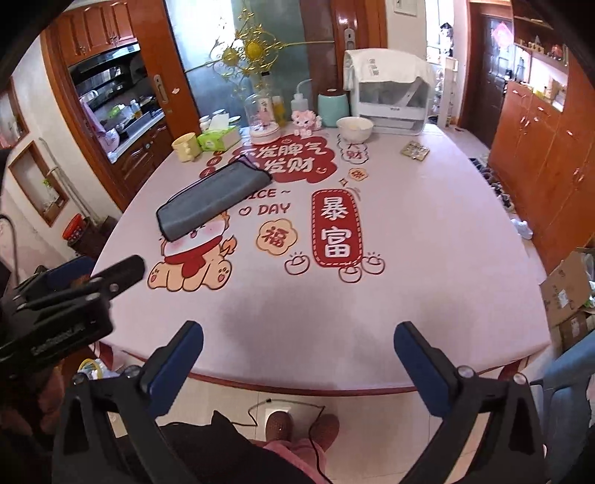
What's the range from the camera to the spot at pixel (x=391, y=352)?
0.293 m.
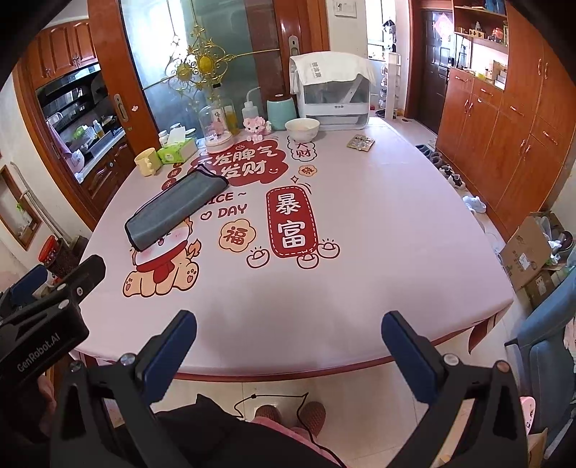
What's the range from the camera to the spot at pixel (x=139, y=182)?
0.684 m.
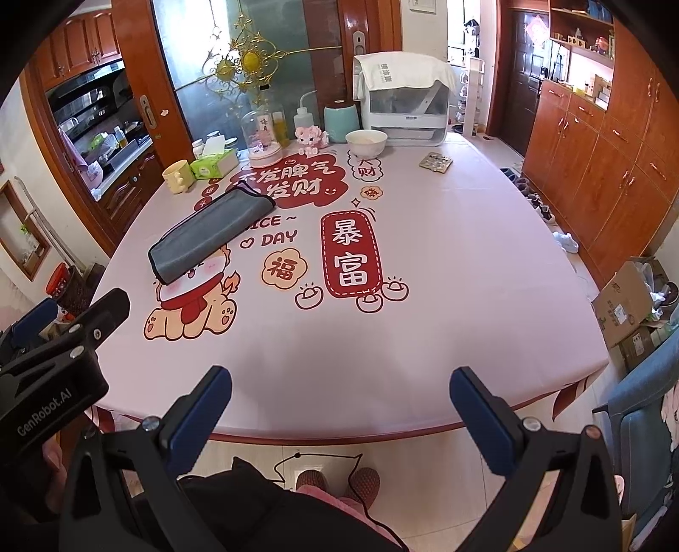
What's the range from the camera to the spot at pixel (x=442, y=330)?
0.352 m.
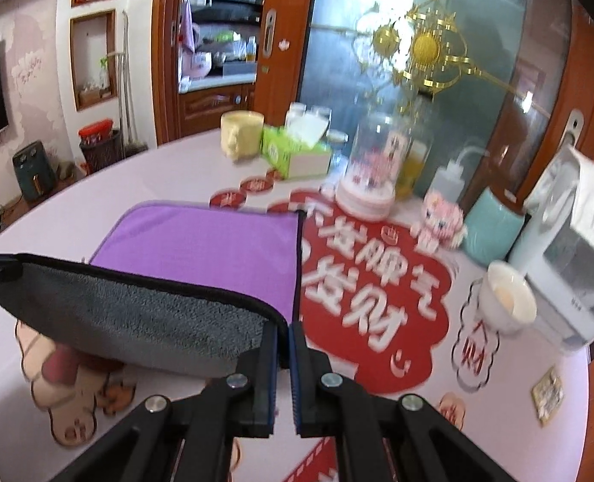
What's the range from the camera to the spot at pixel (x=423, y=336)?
0.289 m.
